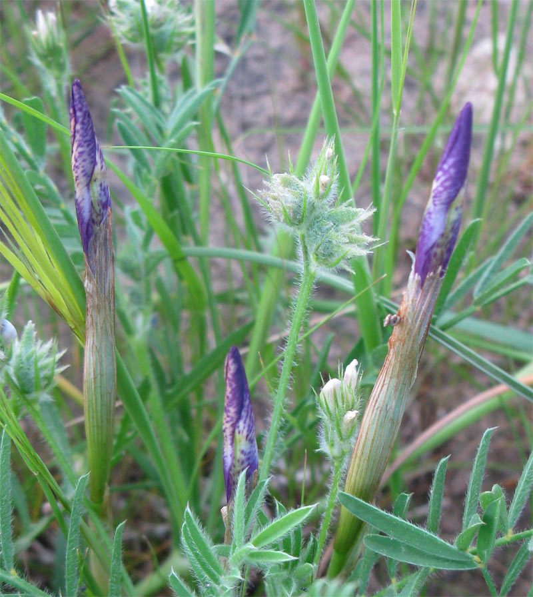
Operator: Distance of the purple flower bud near (x=444, y=200) from the lens (centimeters)? Digits only.
Robot: 13.7
Operator: Tell me how far into the scene the hairy green flower head near (x=317, y=213) sits, measured from the camera. Report lengths in centimeters. Digits only.
Robot: 14.3
Operator: In three-dimensional space, how far apart are the purple flower bud near (x=444, y=200) and the broad green leaf near (x=403, y=530) (centimeters)? Digits only.
Robot: 5.1
Operator: please estimate depth for the spot at (x=337, y=394)
Report lengths in centimeters. Digits only.
Robot: 14.6
Operator: What's the depth to the hairy stem near (x=288, y=364) (centimeters)? Digits only.
Robot: 14.5
